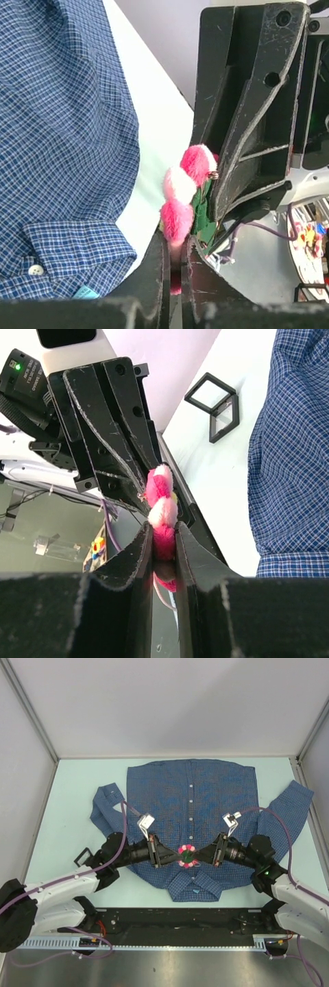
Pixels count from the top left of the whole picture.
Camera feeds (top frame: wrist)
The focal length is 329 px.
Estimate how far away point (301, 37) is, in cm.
17.8
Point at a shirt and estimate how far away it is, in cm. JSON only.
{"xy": [10, 142], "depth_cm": 29.8}
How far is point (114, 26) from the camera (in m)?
0.543
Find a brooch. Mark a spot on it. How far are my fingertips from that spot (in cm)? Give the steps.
Where the fingertips would meet: pixel (177, 243), depth ≈ 14.9 cm
Brooch: pixel (183, 195), depth ≈ 13.1 cm
Forward = object depth − fingertip depth = 13.1 − 14.9 = -1.8 cm
Right of the fingertips ≈ 0.3 cm
Down from the fingertips ≈ -2.1 cm
Total distance = √(forward² + right² + down²) = √((-1.8)² + 0.3² + (-2.1)²) = 2.8 cm
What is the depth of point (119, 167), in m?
0.420
